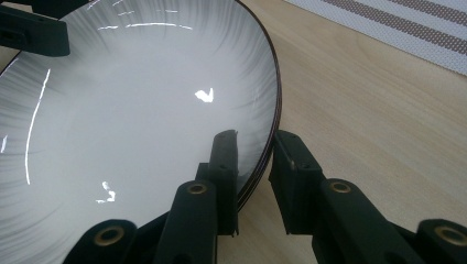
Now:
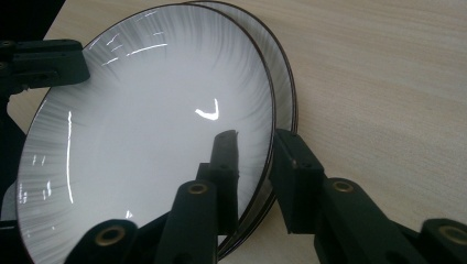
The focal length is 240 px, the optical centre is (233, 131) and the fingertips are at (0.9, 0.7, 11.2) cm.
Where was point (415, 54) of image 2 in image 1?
[396, 121]
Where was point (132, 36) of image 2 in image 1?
[132, 7]
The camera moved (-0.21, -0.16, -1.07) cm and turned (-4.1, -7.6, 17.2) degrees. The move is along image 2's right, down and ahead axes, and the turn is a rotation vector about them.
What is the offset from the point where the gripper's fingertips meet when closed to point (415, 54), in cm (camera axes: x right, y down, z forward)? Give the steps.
Same point in image 1: (396, 121)
Lens distortion: small, but there's too little parallax to triangulate reliably
Estimated depth ≈ 13.8 cm
Right of the camera ≈ 10.6 cm
Down from the camera ≈ -4.5 cm
From the fingertips = (right, down, depth) - fingertips = (10.6, -4.5, 13.8) - (0.9, 0.7, 11.2) = (9.7, -5.2, 2.6) cm
Is that point where the fingertips would close? no
